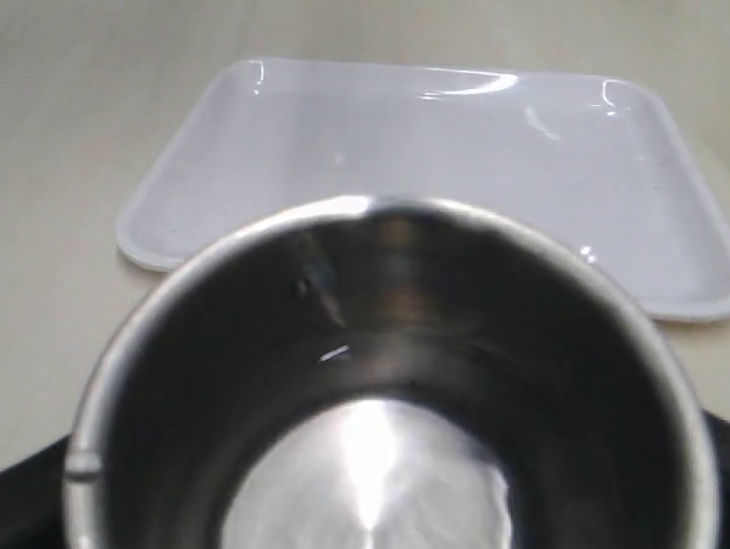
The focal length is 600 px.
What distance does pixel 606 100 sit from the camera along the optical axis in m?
0.37

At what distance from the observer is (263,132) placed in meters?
0.34

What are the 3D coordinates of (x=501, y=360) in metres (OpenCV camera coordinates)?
(0.023, 0.015, 0.105)

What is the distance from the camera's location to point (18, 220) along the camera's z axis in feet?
0.90

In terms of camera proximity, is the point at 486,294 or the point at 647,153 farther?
the point at 647,153

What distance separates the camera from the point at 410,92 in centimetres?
37.3

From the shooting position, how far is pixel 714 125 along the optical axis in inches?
14.27

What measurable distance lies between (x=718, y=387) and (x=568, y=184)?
124mm

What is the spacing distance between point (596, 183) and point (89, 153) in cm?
26.5

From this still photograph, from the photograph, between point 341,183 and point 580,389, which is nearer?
point 580,389

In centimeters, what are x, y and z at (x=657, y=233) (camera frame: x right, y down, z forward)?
(13.6, -1.9, 28.3)

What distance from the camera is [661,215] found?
292mm

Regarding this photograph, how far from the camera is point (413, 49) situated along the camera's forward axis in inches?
16.68

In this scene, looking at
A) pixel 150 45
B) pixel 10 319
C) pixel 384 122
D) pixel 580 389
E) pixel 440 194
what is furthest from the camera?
pixel 150 45

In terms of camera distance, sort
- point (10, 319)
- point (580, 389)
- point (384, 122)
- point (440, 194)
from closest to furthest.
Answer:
point (580, 389) < point (10, 319) < point (440, 194) < point (384, 122)

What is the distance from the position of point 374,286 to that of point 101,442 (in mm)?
48

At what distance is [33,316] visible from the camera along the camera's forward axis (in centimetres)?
23.4

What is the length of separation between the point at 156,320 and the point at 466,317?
0.165ft

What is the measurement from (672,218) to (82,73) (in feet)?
1.17

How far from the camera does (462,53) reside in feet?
1.39

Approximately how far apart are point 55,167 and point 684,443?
31.5 centimetres

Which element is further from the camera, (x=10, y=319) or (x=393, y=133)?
(x=393, y=133)

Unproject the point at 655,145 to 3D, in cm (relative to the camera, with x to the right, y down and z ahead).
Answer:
(15.8, -7.0, 33.0)
